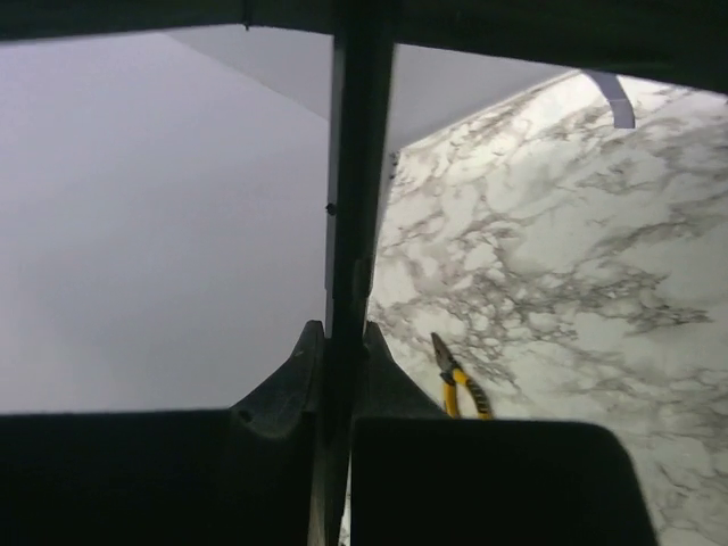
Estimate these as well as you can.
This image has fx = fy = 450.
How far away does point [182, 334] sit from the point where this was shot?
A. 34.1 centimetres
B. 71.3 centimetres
B. 71.3 centimetres

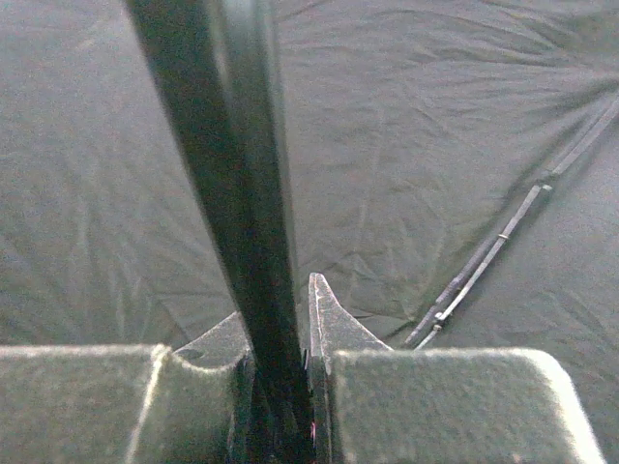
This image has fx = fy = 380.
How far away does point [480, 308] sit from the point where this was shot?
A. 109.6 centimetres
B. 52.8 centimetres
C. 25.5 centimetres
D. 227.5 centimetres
C. 25.5 centimetres

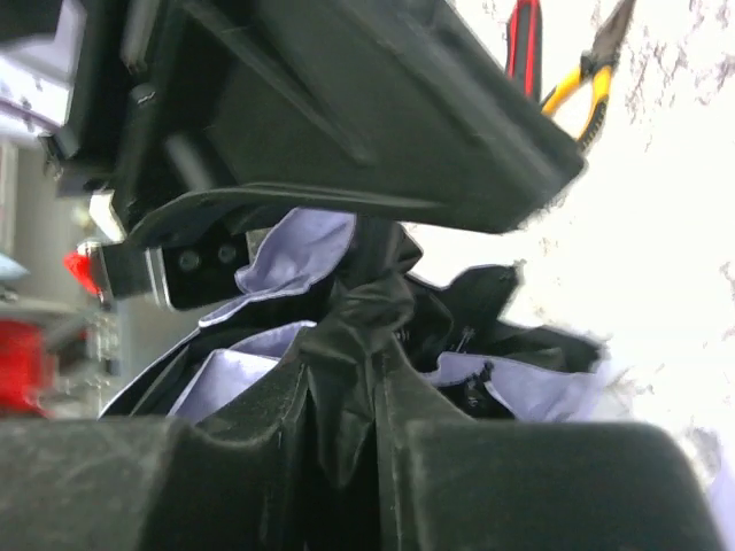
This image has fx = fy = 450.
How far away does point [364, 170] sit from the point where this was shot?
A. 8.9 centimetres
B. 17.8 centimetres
A. 8.9 centimetres

